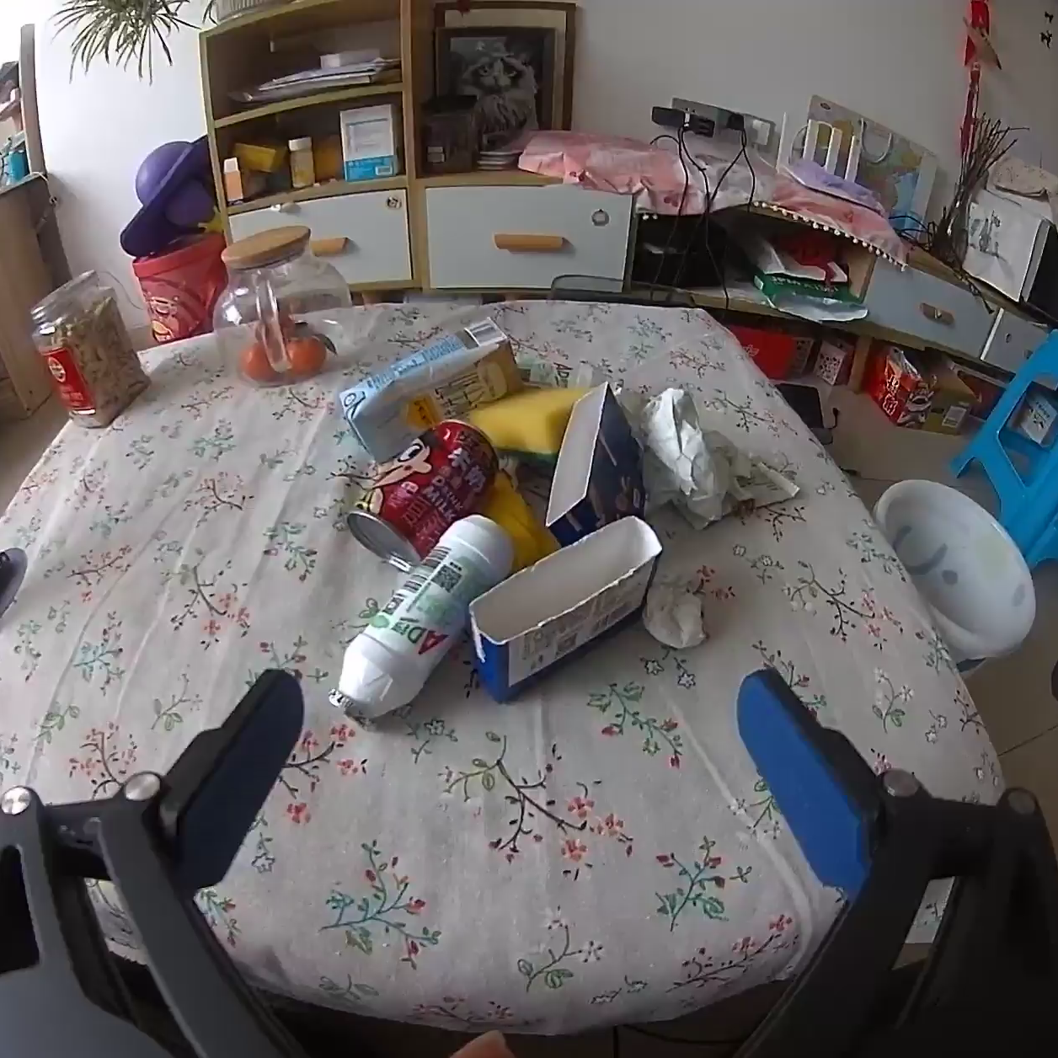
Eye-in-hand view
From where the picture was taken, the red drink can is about 27.1 centimeters away.
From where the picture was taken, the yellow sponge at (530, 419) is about 29.8 centimeters away.
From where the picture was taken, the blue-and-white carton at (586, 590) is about 21.8 centimeters away.
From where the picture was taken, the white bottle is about 21.4 centimeters away.
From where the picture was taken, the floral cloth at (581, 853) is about 18.2 centimeters away.
